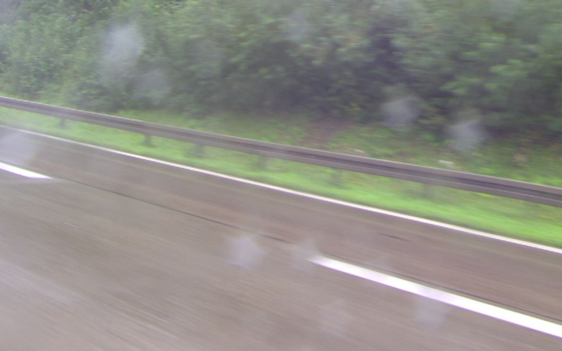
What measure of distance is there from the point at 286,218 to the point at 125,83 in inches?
666

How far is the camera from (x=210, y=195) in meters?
9.52

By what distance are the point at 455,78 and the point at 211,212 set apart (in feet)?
29.8

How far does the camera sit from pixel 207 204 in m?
8.69

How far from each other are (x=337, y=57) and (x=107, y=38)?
16102 mm

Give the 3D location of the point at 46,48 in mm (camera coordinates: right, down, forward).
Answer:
(-10865, -5842, 28621)

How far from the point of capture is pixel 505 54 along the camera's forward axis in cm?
1470

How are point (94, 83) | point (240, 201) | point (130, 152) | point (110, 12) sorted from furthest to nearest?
point (110, 12) → point (94, 83) → point (130, 152) → point (240, 201)

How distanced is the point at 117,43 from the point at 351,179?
13635mm

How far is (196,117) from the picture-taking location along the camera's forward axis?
2093cm

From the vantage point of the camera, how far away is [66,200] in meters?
8.02

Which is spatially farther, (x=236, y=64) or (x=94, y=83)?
(x=94, y=83)

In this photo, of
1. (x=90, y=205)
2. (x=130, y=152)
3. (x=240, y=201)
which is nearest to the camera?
(x=90, y=205)

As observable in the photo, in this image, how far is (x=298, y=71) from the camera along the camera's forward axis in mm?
17741

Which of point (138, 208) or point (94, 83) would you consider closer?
point (138, 208)

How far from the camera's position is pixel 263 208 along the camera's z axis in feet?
30.3

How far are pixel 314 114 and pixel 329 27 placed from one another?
2.84 m

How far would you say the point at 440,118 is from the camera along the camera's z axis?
14.1 meters

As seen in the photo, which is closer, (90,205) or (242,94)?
(90,205)

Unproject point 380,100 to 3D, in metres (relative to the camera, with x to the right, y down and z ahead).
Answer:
(3.05, -2.19, 17.14)

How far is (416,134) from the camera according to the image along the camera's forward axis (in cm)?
1564

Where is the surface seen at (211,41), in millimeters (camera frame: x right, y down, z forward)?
(-2030, -3839, 17242)

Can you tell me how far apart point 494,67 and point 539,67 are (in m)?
1.23
